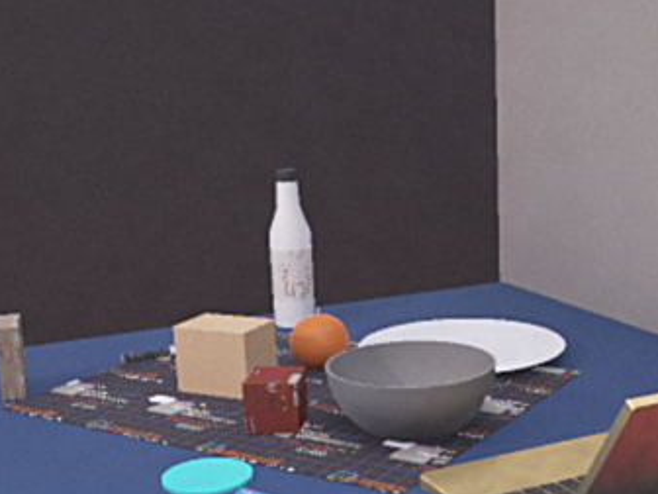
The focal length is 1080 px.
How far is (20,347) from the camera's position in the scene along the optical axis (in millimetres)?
1326

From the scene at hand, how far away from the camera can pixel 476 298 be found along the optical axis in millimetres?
1735

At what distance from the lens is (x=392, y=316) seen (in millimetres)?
1647

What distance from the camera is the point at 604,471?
0.725 m

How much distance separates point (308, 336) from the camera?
4.417 feet

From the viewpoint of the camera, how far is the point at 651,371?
130.1 centimetres

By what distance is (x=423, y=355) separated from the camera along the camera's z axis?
3.953 ft

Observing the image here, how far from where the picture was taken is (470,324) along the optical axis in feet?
4.962

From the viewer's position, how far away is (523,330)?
1.466 metres
